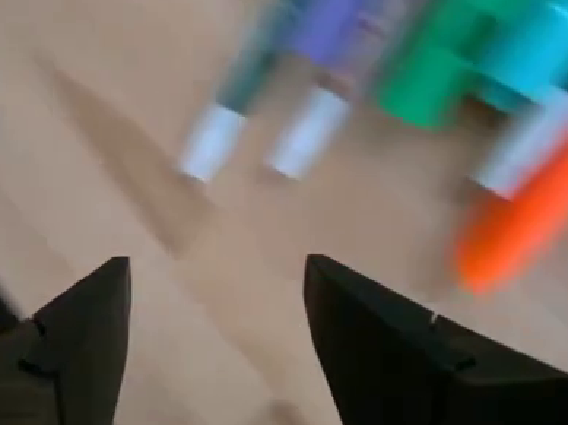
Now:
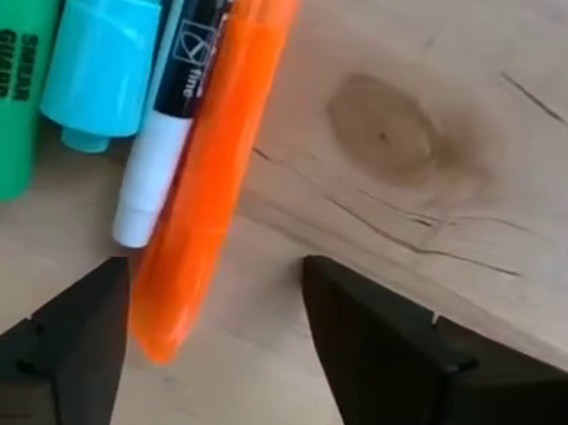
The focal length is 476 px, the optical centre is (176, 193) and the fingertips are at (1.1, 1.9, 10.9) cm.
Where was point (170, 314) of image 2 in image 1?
[497, 251]
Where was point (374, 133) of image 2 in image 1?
out of view
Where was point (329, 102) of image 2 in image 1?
out of view
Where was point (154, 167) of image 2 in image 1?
[540, 130]
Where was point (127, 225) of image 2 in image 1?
[492, 171]
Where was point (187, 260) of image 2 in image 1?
[524, 215]
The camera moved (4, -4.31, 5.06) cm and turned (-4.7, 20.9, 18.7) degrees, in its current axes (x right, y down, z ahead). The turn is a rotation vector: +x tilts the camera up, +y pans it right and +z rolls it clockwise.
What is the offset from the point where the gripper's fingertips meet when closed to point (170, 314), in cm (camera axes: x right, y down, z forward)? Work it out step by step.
Same point in image 1: (497, 251)
Lens distortion: small
Corrected for the turn = (497, 251) rotated by (4.7, -20.9, -18.7) degrees = (285, 142)
Disparity in y = 142 - 314 = -172 px
Pixels from centre = 142 - 193 = -51 px
Depth = (focal length · move down - pixels from centre · move ahead) / disparity = (476 · (-4.31) - (-51) · 5.06) / (-172) = (-2051.56 - (-258.06)) / (-172) = -1793.5 / (-172) = 10.4 cm
Right of the camera = (x - centre x) · depth / focal length = (170 - 176) · 10.4 / 476 = -0.1 cm
Down from the camera = (y - centre y) · depth / focal length = (314 - 193) · 10.4 / 476 = 2.6 cm
From the fingertips = (right, down, depth) - fingertips = (-0.1, 2.6, 10.4) - (1.1, 1.9, 10.9) = (-1.2, 0.7, -0.5) cm
Between the fingers? yes
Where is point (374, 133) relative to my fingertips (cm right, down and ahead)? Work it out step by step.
Same point in image 1: out of view, so can't triangulate
Estimated depth ≈ 9.7 cm
Right of the camera = (x - centre x) · depth / focal length = (374 - 176) · 9.7 / 476 = 4.0 cm
Down from the camera = (y - centre y) · depth / focal length = (133 - 193) · 9.7 / 476 = -1.2 cm
From the fingertips = (right, down, depth) - fingertips = (4.0, -1.2, 9.7) - (1.1, 1.9, 10.9) = (2.9, -3.1, -1.2) cm
Between the fingers? no
